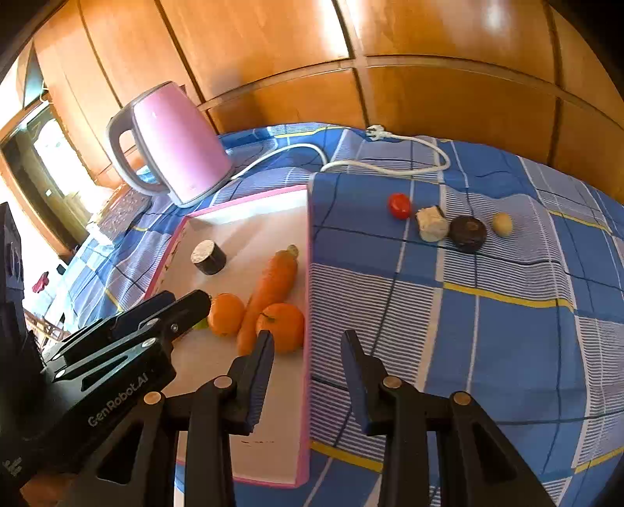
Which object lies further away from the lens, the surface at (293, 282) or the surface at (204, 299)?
the surface at (293, 282)

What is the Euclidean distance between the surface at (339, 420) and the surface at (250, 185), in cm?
33.4 cm

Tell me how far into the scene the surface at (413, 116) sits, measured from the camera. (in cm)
33.2 cm

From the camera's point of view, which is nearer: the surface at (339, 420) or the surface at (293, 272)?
the surface at (339, 420)

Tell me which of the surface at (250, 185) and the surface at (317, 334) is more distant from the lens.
the surface at (250, 185)

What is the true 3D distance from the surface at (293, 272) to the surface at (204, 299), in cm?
8.7 cm

